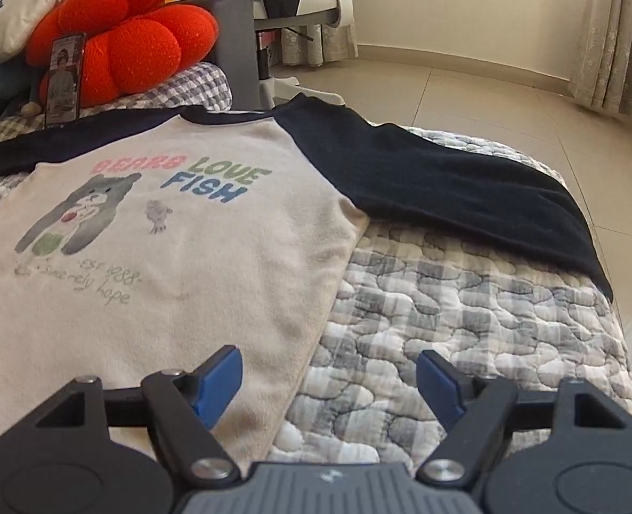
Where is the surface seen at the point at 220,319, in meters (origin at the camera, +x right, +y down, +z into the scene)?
(-0.052, 0.034, 0.210)

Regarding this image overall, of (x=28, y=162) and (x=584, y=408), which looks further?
(x=28, y=162)

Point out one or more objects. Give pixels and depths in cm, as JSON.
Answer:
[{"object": "quilt", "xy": [459, 305], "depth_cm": 21.8}]

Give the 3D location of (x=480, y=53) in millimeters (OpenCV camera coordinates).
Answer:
(905, -1134, 1860)

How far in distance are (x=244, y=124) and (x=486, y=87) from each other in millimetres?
1796

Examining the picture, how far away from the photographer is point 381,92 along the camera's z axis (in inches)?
64.94

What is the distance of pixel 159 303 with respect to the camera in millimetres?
220

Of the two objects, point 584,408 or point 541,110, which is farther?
point 541,110

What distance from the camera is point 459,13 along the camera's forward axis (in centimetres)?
175.8

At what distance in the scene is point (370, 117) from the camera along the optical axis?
56.42 inches

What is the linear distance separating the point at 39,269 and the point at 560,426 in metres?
0.321

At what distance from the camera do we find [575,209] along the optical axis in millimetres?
287

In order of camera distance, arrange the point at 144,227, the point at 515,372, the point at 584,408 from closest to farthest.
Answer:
the point at 584,408, the point at 515,372, the point at 144,227

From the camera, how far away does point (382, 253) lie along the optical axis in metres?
0.252

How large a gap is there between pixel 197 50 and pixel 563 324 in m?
0.693

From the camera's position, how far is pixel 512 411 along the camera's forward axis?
0.256 ft

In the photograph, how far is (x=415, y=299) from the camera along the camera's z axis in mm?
223

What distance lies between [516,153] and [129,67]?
0.570 m
